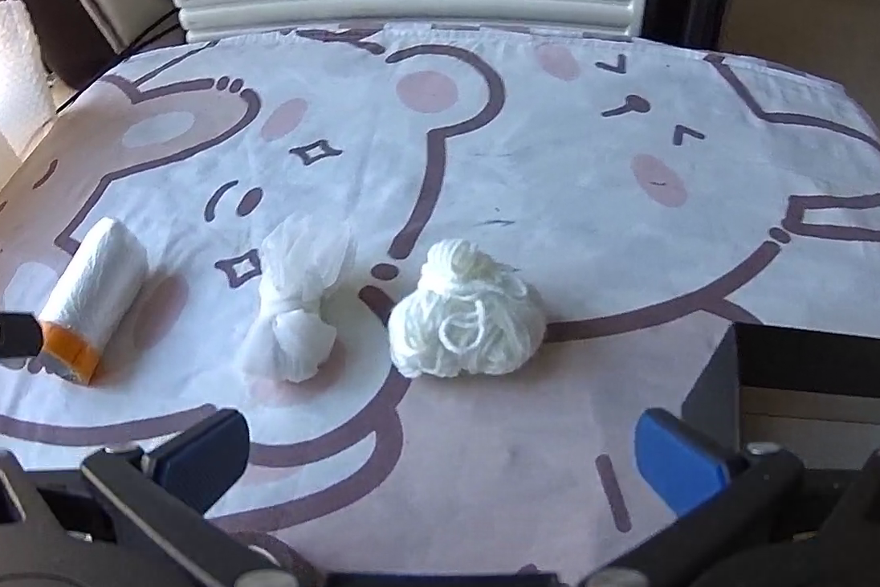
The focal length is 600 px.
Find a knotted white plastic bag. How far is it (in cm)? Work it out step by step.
Position in the image: (307, 254)
Edge pixels: (279, 380), (312, 220)
Size in pixels = √((312 − 279)² + (380 − 220)²) = 163 px
Actual size ≈ 7.6 cm
Depth = focal length × actual size / size in pixels = 600 × 7.6 / 163 = 28.0 cm
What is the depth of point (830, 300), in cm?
28.4
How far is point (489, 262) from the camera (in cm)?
26.5
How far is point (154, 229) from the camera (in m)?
0.35
